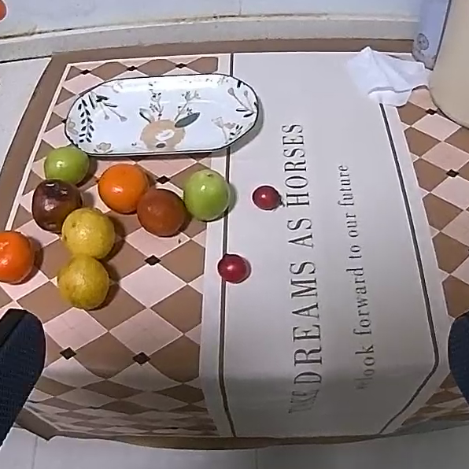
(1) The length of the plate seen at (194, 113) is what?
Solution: 27.8 cm.
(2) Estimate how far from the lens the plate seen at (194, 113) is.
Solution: 69.0 cm.
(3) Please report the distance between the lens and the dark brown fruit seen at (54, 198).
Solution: 53.8 cm.
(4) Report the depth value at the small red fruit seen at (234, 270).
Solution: 51.7 cm.
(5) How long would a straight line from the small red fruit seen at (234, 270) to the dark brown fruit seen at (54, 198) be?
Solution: 22.5 cm.
